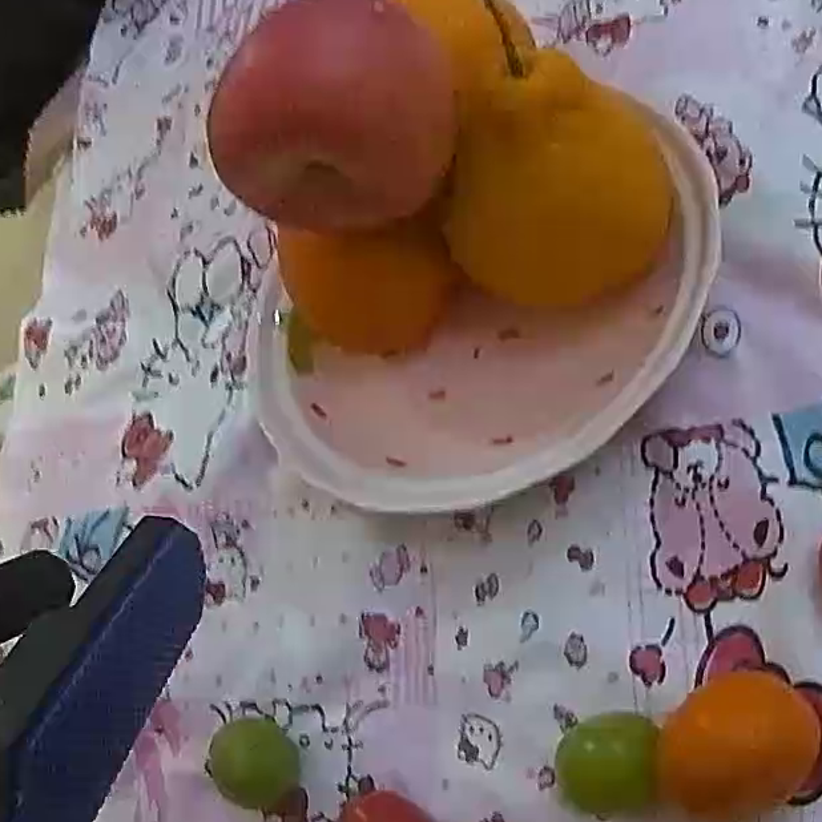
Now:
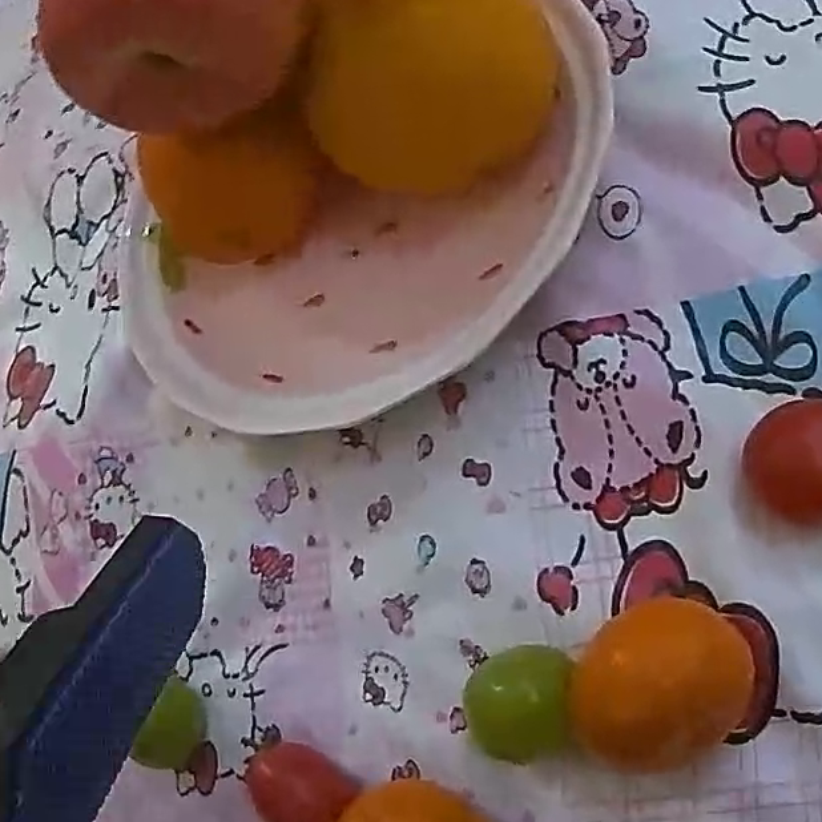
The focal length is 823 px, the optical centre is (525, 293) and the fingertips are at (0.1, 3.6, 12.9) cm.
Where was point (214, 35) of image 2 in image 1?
[371, 152]
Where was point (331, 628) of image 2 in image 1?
[432, 691]
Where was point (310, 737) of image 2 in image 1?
[404, 788]
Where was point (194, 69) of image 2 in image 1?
[352, 181]
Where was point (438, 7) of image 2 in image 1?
[570, 144]
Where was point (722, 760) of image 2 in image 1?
[786, 820]
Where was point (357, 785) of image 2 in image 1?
out of view
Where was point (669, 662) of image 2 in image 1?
[740, 724]
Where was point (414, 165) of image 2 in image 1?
[541, 282]
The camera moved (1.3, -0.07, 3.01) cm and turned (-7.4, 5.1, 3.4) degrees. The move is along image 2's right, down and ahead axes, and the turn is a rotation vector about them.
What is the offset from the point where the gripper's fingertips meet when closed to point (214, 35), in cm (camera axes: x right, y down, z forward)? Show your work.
Match in image 1: (371, 152)
Lens distortion: too large to triangulate
Depth ~ 19.7 cm
Right of the camera ~ -8.1 cm
Down from the camera ~ -6.8 cm
Offset = (right, down, depth) - fingertips = (-8.1, -6.8, 19.7) - (0.1, 3.6, 12.9) = (-8.2, -10.4, 6.8) cm
If I closed now, would that point be between the fingertips? no
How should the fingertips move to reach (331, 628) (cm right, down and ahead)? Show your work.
Match in image 1: (432, 691)
Lens distortion: too large to triangulate
Depth ~ 23.8 cm
Right of the camera ~ -6.1 cm
Down from the camera ~ 10.5 cm
Offset = (right, down, depth) - fingertips = (-6.1, 10.5, 23.8) - (0.1, 3.6, 12.9) = (-6.2, 6.9, 10.9) cm
If I closed now, would that point be between the fingertips? no
